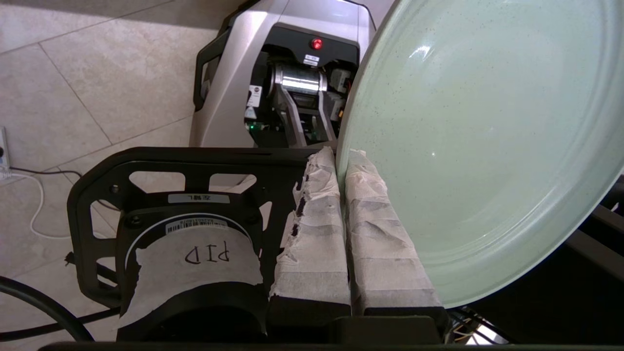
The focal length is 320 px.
How long would a straight line from the spot at column 60, row 204 to the spot at column 203, row 235 be (centimetres)? 117.5 cm.
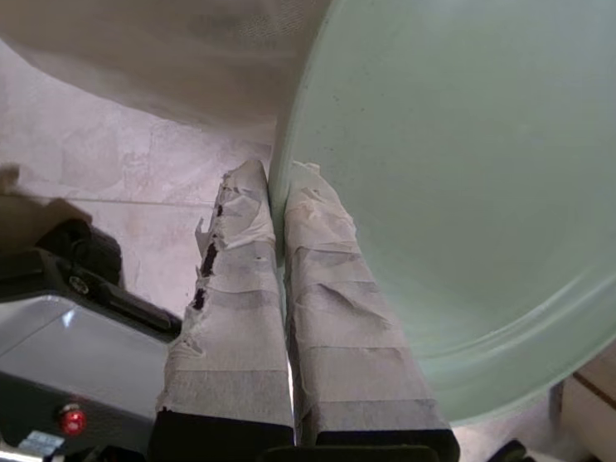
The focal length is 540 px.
How long would a straight line from the plate @ column 511, row 140 to the spot at column 104, row 221 be (centimetres)? 62.6 cm.
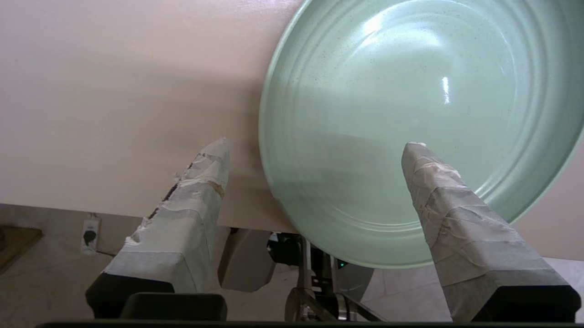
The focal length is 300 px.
How long would a straight line from the plate @ column 410, row 90 to the spot at column 468, row 25 be (centimetres)? 5.2 cm.
